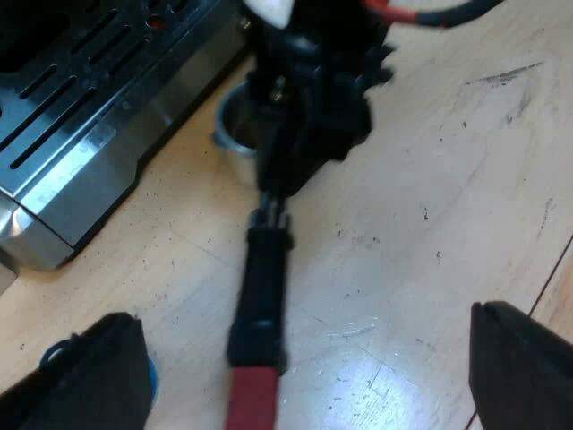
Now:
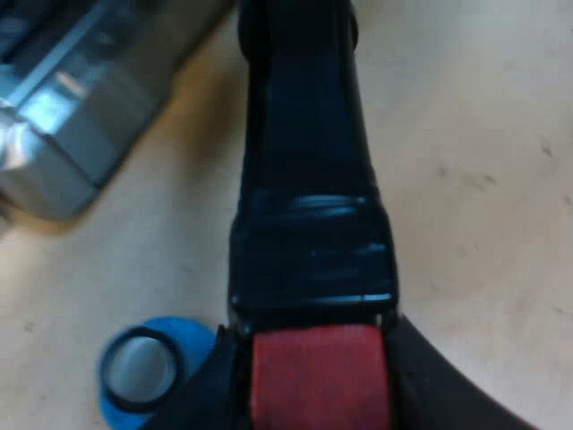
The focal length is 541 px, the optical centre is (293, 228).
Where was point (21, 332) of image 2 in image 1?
[16, 351]
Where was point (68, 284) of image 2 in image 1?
[52, 318]
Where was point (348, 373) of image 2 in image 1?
moved
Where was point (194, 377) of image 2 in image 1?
on the gripper
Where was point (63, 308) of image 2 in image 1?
[46, 335]
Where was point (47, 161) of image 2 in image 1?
[35, 232]
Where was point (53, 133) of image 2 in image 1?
[40, 213]
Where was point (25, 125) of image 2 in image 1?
[21, 208]
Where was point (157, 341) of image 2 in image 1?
moved
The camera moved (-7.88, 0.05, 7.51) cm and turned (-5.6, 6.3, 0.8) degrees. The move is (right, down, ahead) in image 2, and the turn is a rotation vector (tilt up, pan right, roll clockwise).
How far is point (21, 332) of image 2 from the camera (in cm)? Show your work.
Match in image 1: (16, 351)
Lens distortion: small
Corrected for the turn = (16, 351) rotated by (5.6, -6.3, -0.8) degrees = (-56, 307)
Parallax in x = -56 - 21 = -77 px
Pixels from centre = -56 - 293 = -349 px
Depth = (focal length * move right - pixels from centre * move ahead) / parallax = (541 * (-7.88) - (-349) * 7.51) / (-77) = (-4263.08 - (-2620.99)) / (-77) = -1642.09 / (-77) = 21.3 cm
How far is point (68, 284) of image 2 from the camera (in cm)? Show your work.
Match in image 1: (52, 318)
Lens distortion: small
Corrected for the turn = (52, 318) rotated by (5.6, -6.3, -0.8) degrees = (-19, 272)
Parallax in x = -19 - 68 = -87 px
Pixels from centre = -19 - 293 = -312 px
Depth = (focal length * move right - pixels from centre * move ahead) / parallax = (541 * (-7.88) - (-312) * 7.51) / (-87) = (-4263.08 - (-2343.12)) / (-87) = -1919.96 / (-87) = 22.1 cm
